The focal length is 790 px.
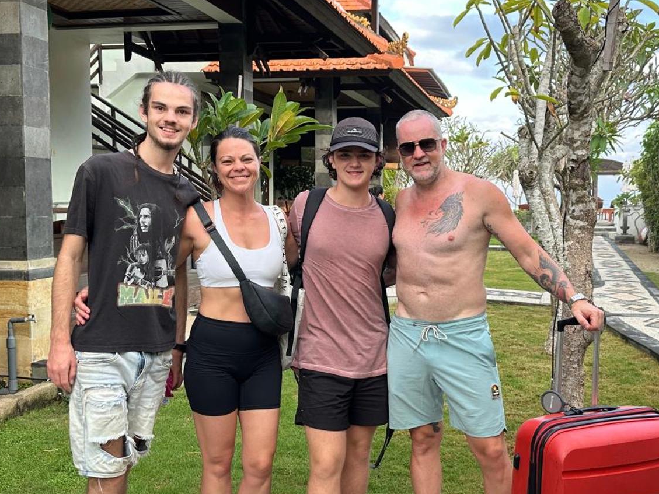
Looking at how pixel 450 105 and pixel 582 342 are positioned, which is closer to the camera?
pixel 582 342

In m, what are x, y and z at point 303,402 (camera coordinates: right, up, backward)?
(-0.09, -0.58, -2.93)

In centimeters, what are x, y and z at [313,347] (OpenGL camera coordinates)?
(-6, -37, -291)

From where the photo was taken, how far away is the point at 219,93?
13855mm

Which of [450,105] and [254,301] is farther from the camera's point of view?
[450,105]

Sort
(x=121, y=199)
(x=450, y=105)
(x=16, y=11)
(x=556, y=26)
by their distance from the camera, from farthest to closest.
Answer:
(x=450, y=105) > (x=16, y=11) > (x=556, y=26) > (x=121, y=199)

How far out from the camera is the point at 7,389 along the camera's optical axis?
19.2 feet

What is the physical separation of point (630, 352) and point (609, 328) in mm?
1577

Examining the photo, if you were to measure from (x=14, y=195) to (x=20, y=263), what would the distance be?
1.65 feet

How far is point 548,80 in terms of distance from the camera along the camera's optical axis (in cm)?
798

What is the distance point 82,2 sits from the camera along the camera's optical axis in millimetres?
10062

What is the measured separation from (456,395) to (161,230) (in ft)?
3.89

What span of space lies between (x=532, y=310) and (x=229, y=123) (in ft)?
18.9

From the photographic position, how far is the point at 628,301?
503 inches

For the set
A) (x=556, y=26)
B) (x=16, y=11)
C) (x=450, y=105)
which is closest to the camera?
(x=556, y=26)

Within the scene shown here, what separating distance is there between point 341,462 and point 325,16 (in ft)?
27.0

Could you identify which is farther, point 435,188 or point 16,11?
point 16,11

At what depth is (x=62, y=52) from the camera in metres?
11.2

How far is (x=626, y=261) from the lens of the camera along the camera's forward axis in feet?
69.5

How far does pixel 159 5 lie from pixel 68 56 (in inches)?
81.2

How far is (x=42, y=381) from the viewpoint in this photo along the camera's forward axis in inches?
238

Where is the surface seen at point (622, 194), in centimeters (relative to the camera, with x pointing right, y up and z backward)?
(1406, 252, -3741)

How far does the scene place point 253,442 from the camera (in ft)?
9.66
